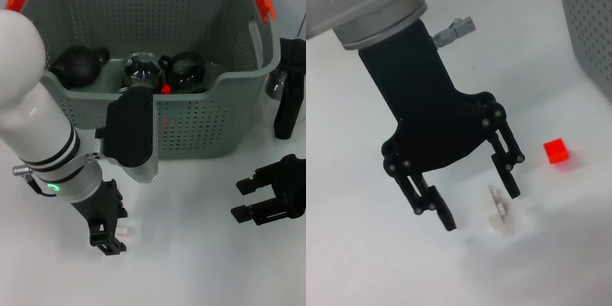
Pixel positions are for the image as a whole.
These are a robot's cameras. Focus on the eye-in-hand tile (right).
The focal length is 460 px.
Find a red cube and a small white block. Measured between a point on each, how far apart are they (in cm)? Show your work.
Red cube: pixel (554, 151), depth ≈ 36.8 cm
Small white block: pixel (499, 209), depth ≈ 35.3 cm
Offset across the image ≈ 6.3 cm
Depth offset = 36.8 - 35.3 = 1.5 cm
Total distance = √(offset across the image² + depth offset²) = √(6.3² + 1.5²) = 6.5 cm
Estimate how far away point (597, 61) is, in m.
0.374
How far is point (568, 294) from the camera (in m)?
0.303
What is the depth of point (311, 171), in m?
0.479
